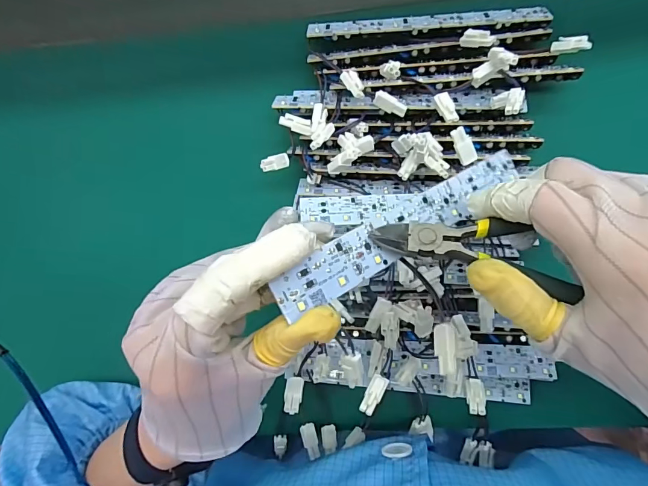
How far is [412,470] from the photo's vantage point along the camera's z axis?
0.771ft

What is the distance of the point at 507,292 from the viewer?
172 mm

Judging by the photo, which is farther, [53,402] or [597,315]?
[53,402]

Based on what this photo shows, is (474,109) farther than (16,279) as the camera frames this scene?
No

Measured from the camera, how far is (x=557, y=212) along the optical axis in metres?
0.160

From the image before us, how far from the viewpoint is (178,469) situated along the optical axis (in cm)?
23.9

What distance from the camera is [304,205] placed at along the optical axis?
0.291m

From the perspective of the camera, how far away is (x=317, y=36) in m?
0.330

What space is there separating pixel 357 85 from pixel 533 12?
0.157 metres

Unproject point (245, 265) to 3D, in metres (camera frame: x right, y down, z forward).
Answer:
(-0.031, 0.009, 0.158)

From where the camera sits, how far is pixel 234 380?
0.171 m

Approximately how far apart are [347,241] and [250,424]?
11.3 centimetres

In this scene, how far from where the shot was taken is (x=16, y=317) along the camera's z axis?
0.568 metres

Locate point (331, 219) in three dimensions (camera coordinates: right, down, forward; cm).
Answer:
(0.5, -1.7, 28.8)

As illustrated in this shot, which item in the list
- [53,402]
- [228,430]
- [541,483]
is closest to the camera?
[228,430]

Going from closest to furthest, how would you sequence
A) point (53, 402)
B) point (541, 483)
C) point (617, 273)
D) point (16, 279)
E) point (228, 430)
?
point (617, 273) < point (228, 430) < point (541, 483) < point (53, 402) < point (16, 279)

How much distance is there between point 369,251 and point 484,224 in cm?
5.5

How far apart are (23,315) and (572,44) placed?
724 mm

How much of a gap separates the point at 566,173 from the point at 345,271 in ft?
0.348

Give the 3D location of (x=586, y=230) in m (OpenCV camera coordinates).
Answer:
(0.100, -0.005, 0.153)

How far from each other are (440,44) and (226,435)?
0.320 m

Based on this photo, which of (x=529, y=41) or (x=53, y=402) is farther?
(x=529, y=41)

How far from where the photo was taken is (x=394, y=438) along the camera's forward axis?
281mm
